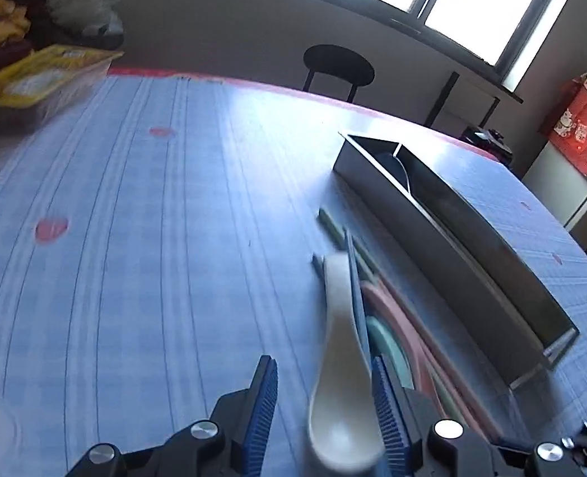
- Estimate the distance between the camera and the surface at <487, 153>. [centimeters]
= 73.5
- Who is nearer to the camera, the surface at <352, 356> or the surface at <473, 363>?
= surface at <352, 356>
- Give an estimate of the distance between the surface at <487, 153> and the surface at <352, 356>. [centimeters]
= 77.1
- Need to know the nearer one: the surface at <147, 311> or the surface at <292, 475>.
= surface at <292, 475>
